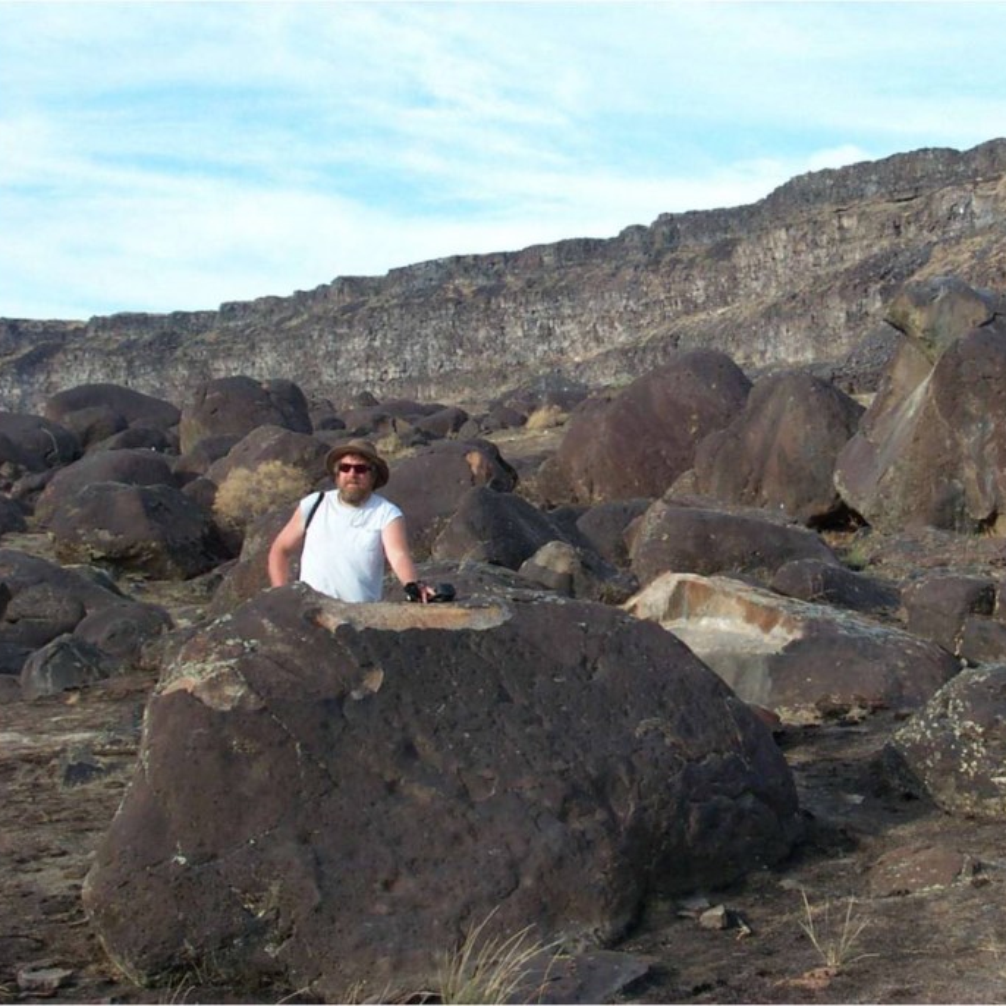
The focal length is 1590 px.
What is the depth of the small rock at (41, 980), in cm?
428.9
